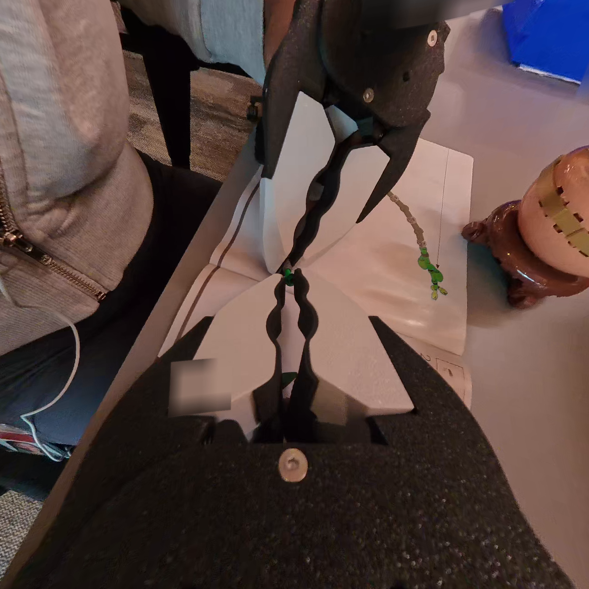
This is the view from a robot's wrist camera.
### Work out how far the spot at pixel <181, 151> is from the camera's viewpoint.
42.9 cm

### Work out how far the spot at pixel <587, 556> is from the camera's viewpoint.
12.9 cm

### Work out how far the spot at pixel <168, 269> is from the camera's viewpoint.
29.1 cm

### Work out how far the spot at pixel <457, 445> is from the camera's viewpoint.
5.6 cm

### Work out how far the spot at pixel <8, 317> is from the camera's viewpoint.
16.4 cm

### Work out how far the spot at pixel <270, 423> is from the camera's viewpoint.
13.2 cm

